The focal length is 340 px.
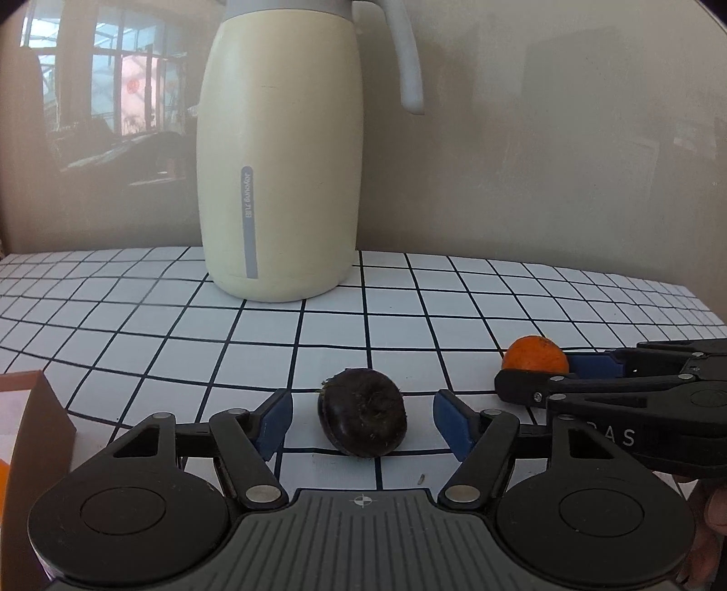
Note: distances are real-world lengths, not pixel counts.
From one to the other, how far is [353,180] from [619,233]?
0.390 meters

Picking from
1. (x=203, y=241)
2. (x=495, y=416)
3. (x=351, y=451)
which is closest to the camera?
(x=495, y=416)

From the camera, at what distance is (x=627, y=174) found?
1.062ft

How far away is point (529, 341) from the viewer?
18.3cm

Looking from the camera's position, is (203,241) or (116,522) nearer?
(116,522)

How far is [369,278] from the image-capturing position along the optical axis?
0.985ft

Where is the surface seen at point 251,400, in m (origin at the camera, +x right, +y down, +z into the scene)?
(-0.061, 0.047, 0.175)

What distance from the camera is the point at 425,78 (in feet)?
0.916

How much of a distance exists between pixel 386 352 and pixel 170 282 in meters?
0.201

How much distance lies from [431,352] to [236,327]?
13.5 cm

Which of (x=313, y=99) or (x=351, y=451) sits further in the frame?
(x=313, y=99)

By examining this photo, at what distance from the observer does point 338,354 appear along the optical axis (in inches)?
8.38

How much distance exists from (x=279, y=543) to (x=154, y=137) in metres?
0.406

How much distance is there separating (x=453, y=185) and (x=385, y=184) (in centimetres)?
7.4

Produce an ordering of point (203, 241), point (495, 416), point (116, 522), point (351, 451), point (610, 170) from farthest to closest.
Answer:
point (610, 170)
point (203, 241)
point (351, 451)
point (495, 416)
point (116, 522)

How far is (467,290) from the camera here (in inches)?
11.70

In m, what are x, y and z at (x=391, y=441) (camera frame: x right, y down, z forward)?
(0.013, 0.057, 0.146)

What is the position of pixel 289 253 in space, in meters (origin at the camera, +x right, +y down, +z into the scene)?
(-0.052, -0.042, 0.231)

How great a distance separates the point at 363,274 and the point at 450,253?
132 mm

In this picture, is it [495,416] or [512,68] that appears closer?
[495,416]

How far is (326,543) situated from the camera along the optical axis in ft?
0.157

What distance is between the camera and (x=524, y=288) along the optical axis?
0.311m

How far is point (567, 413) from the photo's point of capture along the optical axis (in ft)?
0.323
